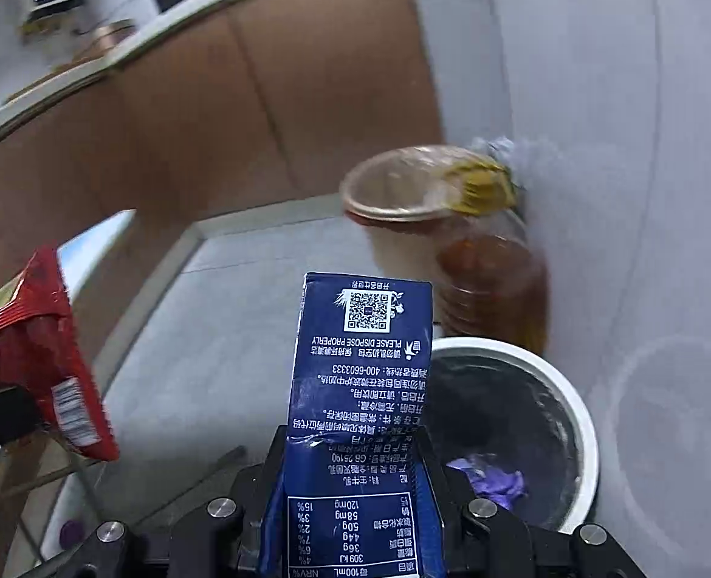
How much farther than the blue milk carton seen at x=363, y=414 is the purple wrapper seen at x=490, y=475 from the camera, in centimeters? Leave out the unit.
31.1
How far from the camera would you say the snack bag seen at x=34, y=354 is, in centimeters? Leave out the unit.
8.9
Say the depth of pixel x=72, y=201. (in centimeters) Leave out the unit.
78.2
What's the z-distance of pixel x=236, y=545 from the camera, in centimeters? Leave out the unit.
6.0
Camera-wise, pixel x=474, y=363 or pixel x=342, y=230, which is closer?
pixel x=474, y=363
